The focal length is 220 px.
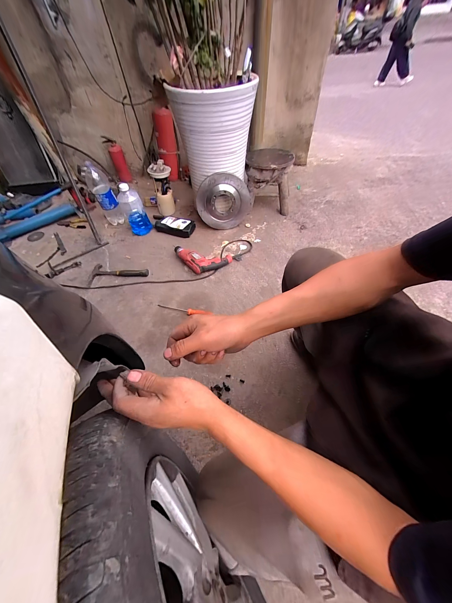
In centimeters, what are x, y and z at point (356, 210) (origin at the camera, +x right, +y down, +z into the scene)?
(77.5, -54.0, 133.5)

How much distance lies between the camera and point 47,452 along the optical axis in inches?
3.21

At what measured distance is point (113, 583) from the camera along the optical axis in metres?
0.133

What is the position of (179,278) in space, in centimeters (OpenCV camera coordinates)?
(-22.4, -11.4, 109.3)

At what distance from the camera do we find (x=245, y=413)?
696 millimetres

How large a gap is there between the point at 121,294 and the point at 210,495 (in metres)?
0.882

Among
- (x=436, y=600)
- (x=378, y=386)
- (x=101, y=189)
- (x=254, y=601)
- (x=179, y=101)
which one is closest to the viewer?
(x=436, y=600)

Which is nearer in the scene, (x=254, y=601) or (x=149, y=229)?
(x=254, y=601)

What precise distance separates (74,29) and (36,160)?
2.355 feet

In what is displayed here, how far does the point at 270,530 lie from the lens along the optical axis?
0.316 m

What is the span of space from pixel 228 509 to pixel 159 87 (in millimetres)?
1647

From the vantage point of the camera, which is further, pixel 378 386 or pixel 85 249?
pixel 85 249

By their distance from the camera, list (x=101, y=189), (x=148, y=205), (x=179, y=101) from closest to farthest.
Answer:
(x=179, y=101)
(x=101, y=189)
(x=148, y=205)

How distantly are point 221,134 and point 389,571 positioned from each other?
1.341m

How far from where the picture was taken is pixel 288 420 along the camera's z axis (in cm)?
67.6

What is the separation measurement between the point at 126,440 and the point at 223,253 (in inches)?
40.49

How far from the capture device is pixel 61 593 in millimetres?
123

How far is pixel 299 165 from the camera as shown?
1.754m

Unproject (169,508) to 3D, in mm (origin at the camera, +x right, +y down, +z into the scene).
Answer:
(-80, 296, 321)

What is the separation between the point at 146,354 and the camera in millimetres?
837

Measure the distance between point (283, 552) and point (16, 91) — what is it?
2.043 m

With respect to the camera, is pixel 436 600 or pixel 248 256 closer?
pixel 436 600

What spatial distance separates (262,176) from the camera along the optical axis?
121.2 centimetres
